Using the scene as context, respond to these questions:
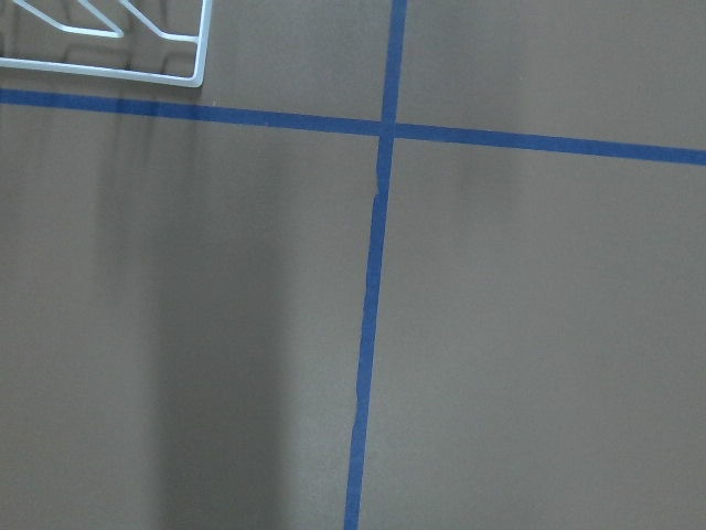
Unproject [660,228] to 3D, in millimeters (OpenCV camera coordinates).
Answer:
(208, -24, 347)

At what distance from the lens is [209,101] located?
1.119 feet

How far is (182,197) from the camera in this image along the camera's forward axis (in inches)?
13.57

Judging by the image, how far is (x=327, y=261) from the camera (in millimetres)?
347

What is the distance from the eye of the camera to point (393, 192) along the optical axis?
34.5cm

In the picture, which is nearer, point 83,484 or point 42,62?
point 42,62

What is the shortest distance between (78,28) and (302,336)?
0.25 m

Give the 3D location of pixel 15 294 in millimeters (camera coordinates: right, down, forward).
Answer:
(-231, 21, 348)

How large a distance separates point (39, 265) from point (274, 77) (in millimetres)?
204

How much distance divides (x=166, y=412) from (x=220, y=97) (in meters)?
0.22

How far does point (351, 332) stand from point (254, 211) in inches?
4.16

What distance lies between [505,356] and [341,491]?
0.484 ft

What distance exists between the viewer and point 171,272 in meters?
0.35

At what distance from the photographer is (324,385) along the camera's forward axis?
1.152 feet

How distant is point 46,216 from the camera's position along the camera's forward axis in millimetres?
345

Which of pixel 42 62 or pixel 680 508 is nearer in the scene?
pixel 42 62

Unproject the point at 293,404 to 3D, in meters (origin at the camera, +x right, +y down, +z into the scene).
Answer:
(-0.042, 0.097, 0.352)

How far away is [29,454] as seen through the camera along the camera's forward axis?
0.35 metres

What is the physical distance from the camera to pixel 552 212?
0.35 m

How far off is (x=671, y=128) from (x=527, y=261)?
131 millimetres
